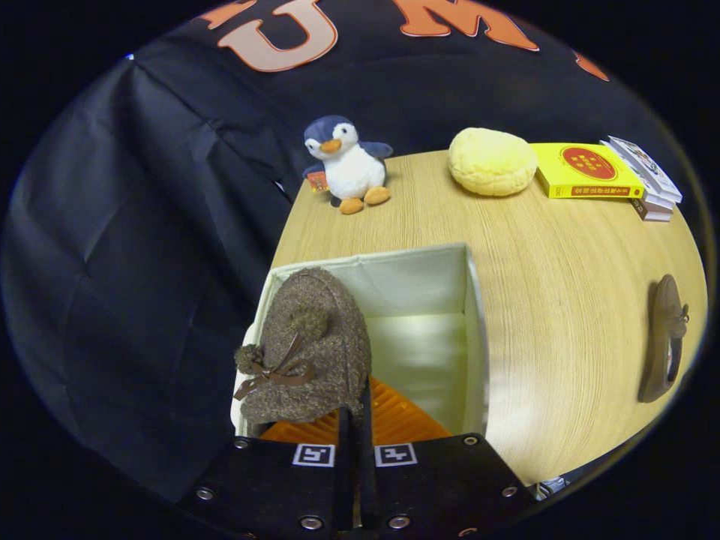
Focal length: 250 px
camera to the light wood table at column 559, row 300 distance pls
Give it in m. 0.269 m.
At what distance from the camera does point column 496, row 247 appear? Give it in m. 0.355 m.
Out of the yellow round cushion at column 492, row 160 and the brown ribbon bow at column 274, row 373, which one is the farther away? The yellow round cushion.
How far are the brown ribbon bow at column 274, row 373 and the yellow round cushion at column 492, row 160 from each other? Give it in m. 0.433 m.
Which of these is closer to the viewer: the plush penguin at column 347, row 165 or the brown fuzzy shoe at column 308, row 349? The brown fuzzy shoe.
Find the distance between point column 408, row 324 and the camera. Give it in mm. 297 mm.
